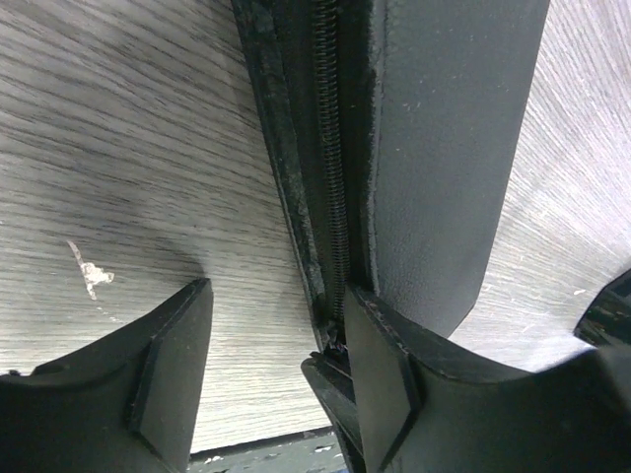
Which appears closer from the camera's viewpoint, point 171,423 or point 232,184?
point 171,423

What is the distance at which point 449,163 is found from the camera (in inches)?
6.36

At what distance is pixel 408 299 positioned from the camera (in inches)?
7.07

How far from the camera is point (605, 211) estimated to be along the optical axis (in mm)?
369

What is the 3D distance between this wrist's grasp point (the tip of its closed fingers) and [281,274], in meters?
0.023

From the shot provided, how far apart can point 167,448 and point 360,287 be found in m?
0.073

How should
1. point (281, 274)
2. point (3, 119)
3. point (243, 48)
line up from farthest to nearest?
1. point (281, 274)
2. point (243, 48)
3. point (3, 119)

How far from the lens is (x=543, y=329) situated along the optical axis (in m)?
0.482

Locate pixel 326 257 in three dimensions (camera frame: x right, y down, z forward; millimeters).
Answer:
(3, 7, 146)

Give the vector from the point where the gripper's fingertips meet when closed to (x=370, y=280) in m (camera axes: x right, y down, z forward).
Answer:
(0.033, -0.004, 0.001)

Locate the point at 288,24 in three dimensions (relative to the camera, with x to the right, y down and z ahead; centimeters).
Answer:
(-0.7, -5.1, 10.2)

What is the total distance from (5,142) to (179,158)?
1.64 inches

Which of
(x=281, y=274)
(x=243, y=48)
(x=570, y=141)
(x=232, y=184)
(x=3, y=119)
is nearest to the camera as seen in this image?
(x=3, y=119)

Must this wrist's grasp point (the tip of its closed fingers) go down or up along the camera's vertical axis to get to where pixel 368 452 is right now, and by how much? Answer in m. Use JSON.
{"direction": "down", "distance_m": 0.035}

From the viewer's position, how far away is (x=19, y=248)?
10.4 centimetres

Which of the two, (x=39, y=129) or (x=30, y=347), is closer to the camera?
(x=39, y=129)

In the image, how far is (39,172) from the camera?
9.7 centimetres

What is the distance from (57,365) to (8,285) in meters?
0.052

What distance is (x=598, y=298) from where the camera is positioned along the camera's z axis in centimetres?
54.0

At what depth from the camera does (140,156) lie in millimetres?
110

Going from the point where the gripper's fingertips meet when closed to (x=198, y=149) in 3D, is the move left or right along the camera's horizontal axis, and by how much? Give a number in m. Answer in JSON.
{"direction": "left", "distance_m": 0.019}

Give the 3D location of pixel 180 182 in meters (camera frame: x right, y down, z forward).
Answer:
(-0.039, -0.016, 0.122)

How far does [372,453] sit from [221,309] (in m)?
0.081

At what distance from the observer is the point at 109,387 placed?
0.194 ft

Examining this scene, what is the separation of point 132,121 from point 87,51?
0.062 feet

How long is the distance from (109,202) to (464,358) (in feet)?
0.312

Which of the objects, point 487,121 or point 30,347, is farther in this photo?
point 487,121
